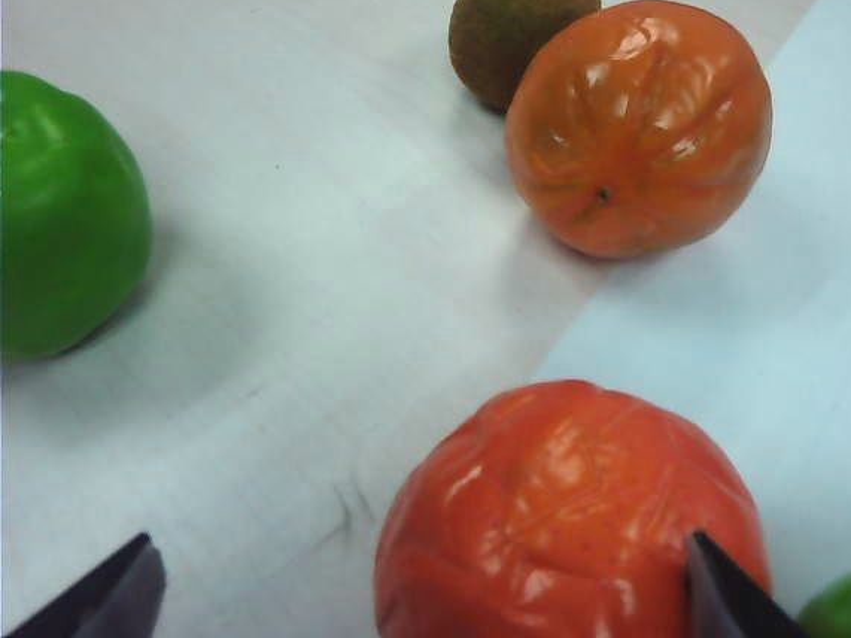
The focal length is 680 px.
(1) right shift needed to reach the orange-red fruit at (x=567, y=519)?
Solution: yes
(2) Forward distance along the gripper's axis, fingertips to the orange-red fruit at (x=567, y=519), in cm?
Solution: 1.2 cm
